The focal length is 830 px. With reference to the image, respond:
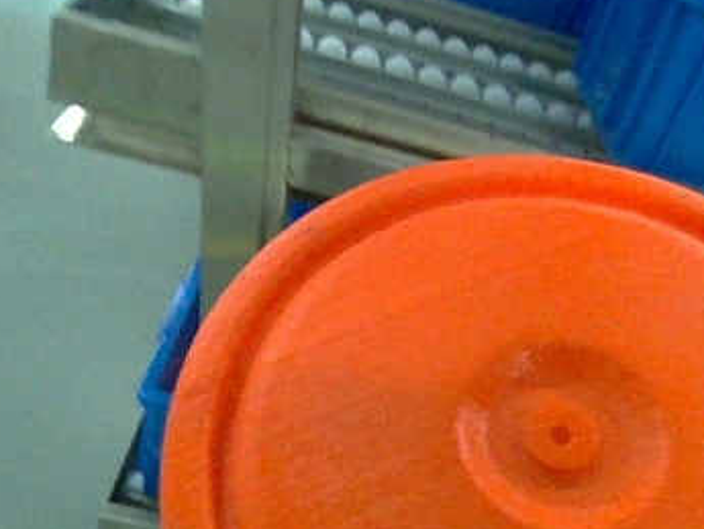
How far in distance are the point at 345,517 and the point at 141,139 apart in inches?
25.86

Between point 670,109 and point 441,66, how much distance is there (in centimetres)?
30.8

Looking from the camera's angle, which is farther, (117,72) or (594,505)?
(117,72)

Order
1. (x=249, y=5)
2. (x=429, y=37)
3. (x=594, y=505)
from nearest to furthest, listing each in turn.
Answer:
(x=594, y=505), (x=249, y=5), (x=429, y=37)

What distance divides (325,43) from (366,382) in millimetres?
848

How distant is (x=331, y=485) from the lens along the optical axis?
0.067 metres

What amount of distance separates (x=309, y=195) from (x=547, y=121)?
31.8cm

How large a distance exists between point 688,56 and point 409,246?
2.270 feet

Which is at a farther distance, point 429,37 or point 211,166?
point 429,37

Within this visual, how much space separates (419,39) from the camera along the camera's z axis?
3.323 ft

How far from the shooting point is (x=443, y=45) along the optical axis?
101.5 cm

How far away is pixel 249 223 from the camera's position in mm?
664

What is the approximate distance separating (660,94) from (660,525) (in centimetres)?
69.8

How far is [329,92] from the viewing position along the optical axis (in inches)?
26.71

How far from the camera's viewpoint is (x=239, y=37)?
0.590 metres

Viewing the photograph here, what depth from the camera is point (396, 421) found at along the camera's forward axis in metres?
0.068

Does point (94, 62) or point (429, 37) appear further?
point (429, 37)

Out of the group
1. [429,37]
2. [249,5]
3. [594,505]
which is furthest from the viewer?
[429,37]

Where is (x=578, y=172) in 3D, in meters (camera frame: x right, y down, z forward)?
(0.019, -0.008, 0.070)

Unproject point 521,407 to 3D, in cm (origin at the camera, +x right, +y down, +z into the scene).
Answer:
(1.4, 1.2, 6.9)

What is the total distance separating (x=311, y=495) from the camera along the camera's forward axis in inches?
2.63

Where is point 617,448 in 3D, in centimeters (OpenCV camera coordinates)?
(2.2, 1.6, 6.8)

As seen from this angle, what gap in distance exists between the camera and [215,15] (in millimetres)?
577
